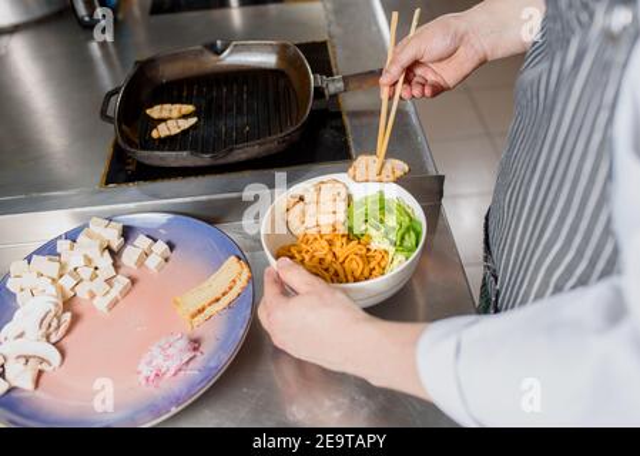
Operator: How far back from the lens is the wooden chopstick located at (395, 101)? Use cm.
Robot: 94.7 centimeters.
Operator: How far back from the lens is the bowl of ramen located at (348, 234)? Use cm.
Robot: 91.1 centimeters.
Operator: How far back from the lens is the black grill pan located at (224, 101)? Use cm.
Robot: 116.4 centimeters.
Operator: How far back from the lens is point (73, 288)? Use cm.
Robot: 89.8 centimeters.
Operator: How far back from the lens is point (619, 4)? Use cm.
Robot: 68.4 centimeters.
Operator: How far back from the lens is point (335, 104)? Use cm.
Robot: 114.8 centimeters.
